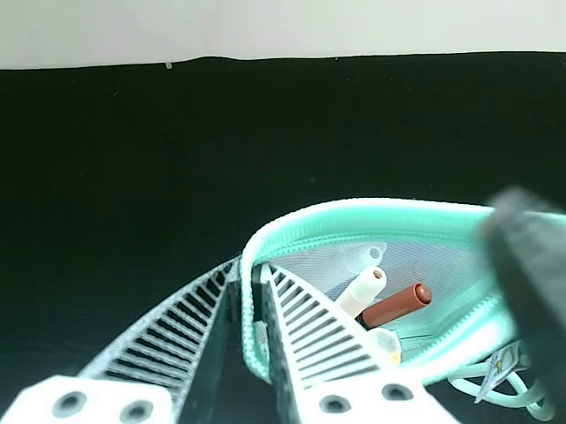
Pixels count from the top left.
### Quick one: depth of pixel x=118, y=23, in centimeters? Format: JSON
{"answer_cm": 31.9}

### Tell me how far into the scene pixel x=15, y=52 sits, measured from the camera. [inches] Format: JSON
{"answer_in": 12.5}

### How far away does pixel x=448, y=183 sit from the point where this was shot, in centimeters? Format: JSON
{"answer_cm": 29.8}

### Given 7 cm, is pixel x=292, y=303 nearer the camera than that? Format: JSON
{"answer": false}

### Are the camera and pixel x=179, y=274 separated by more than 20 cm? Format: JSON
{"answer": true}

